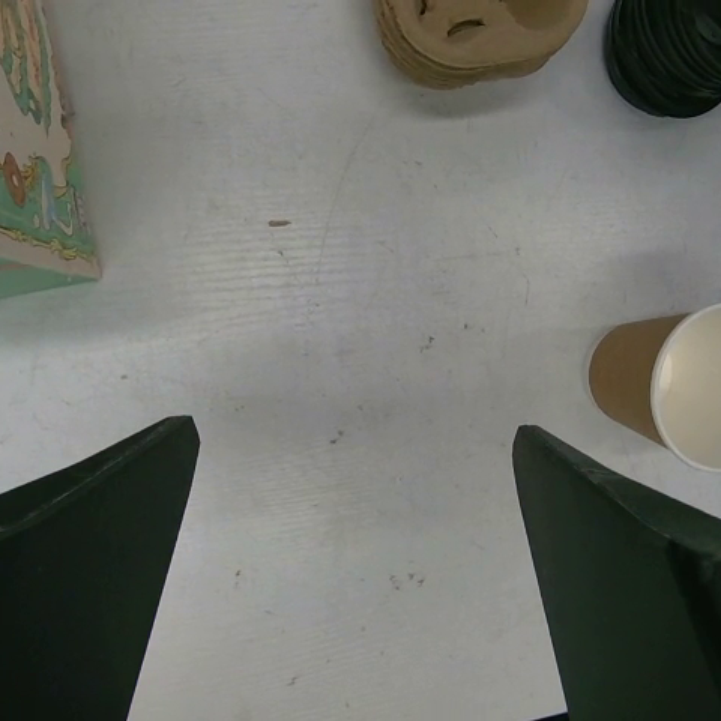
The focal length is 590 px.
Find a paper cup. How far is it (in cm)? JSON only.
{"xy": [708, 382], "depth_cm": 36.4}
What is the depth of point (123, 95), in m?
0.320
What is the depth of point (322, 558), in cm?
36.3
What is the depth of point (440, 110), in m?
0.351
